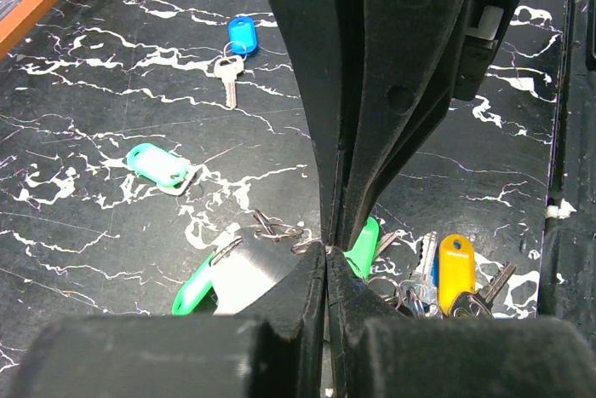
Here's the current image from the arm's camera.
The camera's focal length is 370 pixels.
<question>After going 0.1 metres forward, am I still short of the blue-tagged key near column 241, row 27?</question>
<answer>yes</answer>
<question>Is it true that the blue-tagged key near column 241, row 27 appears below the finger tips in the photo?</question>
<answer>No.</answer>
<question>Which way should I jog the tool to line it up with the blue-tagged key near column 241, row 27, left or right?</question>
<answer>Left, as far as I can tell.</answer>
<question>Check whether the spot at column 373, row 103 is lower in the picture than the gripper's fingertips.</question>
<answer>No.</answer>
